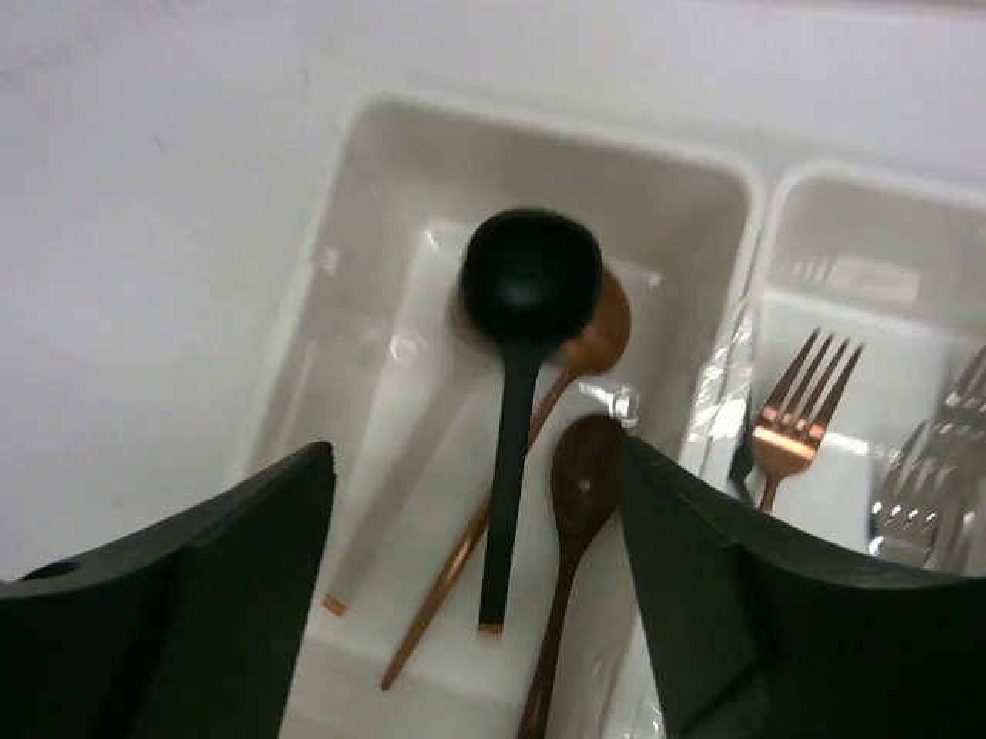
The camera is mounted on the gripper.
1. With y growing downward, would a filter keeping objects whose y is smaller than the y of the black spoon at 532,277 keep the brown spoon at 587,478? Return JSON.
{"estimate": "no"}
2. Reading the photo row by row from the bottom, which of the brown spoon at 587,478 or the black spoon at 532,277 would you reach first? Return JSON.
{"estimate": "the brown spoon"}
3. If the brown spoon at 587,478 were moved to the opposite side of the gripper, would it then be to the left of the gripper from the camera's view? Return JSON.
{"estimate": "yes"}
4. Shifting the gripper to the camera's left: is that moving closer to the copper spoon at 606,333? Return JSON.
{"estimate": "no"}
